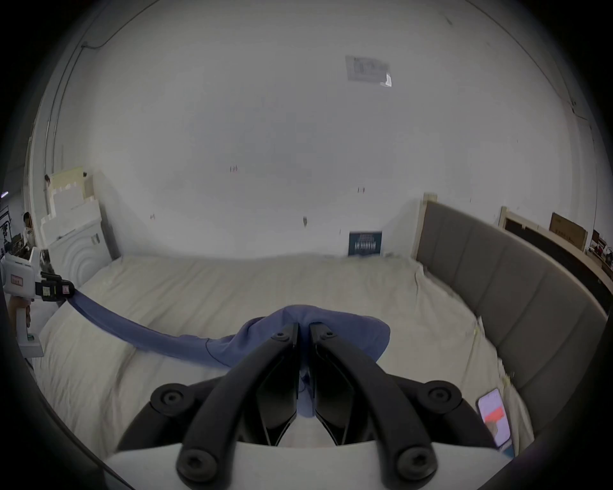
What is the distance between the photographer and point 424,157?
72.4 cm

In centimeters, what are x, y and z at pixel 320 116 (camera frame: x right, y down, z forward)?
(5.9, -58.5, 68.5)

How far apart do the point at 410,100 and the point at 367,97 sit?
23.9 cm

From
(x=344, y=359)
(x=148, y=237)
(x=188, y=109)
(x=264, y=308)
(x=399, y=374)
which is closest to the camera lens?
(x=344, y=359)

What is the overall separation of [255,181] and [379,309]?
0.757 meters

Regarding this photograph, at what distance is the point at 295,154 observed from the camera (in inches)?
29.95

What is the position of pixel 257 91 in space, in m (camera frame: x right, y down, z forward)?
(-0.232, -0.726, 0.632)

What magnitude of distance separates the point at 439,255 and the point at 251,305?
2.460ft

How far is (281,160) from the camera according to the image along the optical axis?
0.773 m

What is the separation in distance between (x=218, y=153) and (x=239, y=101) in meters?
0.283

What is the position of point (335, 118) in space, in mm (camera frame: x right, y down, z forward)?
(129, -578, 686)

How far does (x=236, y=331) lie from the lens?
1.517 ft

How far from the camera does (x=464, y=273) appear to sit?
0.459 metres

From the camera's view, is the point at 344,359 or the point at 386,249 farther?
the point at 386,249

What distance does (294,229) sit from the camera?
0.902 metres

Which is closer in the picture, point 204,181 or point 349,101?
point 349,101

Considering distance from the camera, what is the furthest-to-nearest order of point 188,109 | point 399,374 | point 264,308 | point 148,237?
1. point 148,237
2. point 188,109
3. point 264,308
4. point 399,374

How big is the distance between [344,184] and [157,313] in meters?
0.953

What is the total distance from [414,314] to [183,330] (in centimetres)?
71.7

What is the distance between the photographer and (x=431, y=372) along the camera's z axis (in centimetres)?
28.8

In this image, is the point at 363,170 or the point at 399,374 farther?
the point at 363,170

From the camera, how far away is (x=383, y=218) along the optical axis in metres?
0.865

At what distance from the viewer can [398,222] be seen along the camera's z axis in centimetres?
86.8
